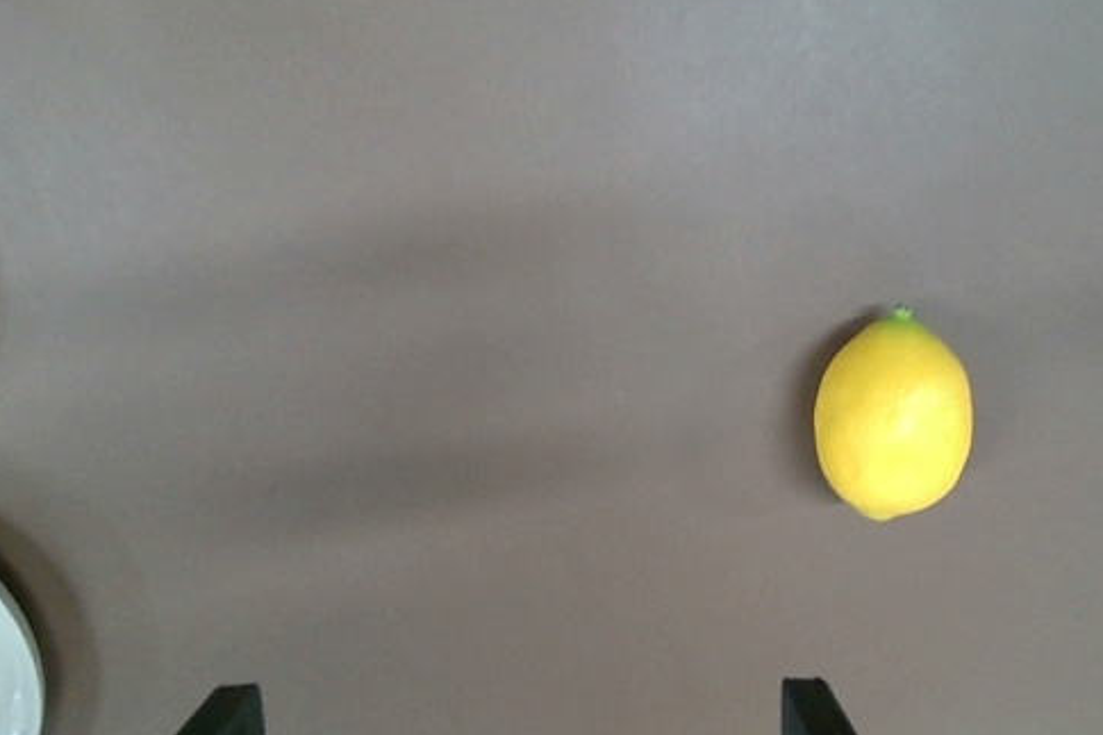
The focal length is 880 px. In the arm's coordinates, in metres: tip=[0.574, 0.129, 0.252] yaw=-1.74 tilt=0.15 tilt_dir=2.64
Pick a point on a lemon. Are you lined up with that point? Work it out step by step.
Lemon: at (894, 419)
Going straight down, the gripper lands at: (581, 365)
Gap right in the picture ≈ 0.128 m
Gap up in the picture ≈ -0.010 m
Picture right, in the arm's axes = (cos(yaw), sin(yaw)) = (cos(-1.74), sin(-1.74)) = (-0.168, -0.986)
Picture up, in the arm's axes = (-sin(yaw), cos(yaw)) = (0.986, -0.168)
Move = gap right × picture right + gap up × picture up = 0.128 × (-0.168, -0.986) + (-0.010) × (0.986, -0.168) = (-0.031, -0.125) m
Target = tip + move = (0.574, 0.129) + (-0.031, -0.125) = (0.543, 0.004) m
Distance to move = √((-0.031)² + (-0.125)²) = 0.129 m
Lined up (within 0.02 m)? 0.129 ≥ 0.02, so no
